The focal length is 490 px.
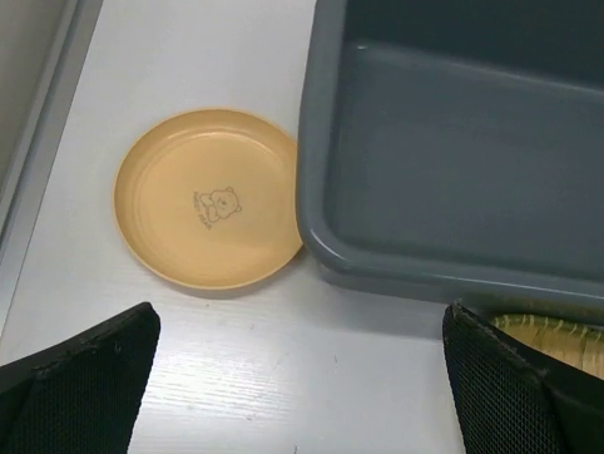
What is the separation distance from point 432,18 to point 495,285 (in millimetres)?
346

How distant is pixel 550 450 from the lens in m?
0.076

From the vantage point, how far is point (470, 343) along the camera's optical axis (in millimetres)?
116

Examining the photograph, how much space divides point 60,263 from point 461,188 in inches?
16.57

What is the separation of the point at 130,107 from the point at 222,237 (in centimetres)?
18.4

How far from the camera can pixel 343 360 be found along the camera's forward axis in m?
0.460

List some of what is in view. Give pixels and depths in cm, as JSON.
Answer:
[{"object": "plastic bin", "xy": [504, 138], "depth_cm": 58.0}, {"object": "table", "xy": [231, 388], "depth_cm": 44.0}]

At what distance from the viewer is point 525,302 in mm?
426

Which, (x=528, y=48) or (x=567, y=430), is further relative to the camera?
(x=528, y=48)

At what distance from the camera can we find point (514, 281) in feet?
1.205

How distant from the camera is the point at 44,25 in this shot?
581 millimetres

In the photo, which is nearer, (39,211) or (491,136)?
(39,211)

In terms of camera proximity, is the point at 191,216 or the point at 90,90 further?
the point at 90,90

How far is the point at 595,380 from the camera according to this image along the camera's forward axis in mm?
83

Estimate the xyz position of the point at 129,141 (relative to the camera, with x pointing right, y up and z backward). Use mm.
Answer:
(-181, 90, -529)

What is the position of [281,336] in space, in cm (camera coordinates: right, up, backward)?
(-1.9, -10.4, -46.3)

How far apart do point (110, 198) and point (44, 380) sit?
0.442m

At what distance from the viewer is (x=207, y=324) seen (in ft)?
1.511
